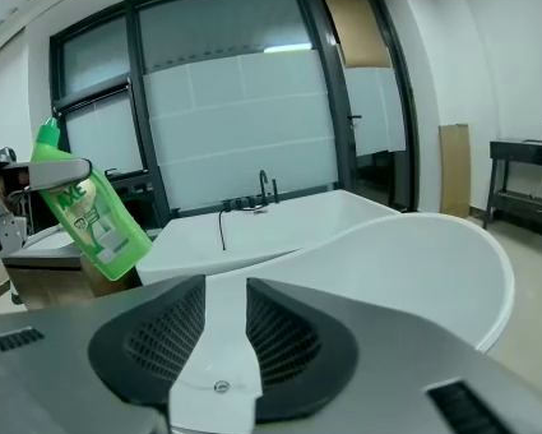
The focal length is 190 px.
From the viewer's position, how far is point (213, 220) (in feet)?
4.588

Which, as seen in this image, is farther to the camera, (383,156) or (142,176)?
(383,156)

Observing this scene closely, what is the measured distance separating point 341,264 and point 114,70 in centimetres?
211.0

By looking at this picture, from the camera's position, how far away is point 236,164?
1.447 meters

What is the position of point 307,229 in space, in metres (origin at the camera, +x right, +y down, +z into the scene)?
(0.284, 0.095, 1.508)

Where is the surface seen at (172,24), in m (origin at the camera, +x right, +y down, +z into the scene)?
(-0.737, -1.564, 0.956)

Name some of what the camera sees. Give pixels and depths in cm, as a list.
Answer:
- bottle [87,212]: 16.7 cm

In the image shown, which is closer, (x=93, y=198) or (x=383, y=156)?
(x=93, y=198)

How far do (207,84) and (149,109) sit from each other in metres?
0.503

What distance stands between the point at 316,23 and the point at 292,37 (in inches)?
9.64

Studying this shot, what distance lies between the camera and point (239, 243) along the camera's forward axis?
1446mm

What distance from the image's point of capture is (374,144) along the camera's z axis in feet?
5.340

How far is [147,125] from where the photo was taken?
1.151m

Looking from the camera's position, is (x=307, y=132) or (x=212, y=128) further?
(x=307, y=132)

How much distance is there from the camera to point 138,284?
0.953 m

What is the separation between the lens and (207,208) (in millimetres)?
1504

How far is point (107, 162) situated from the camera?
119.9cm

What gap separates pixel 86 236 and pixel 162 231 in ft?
3.795
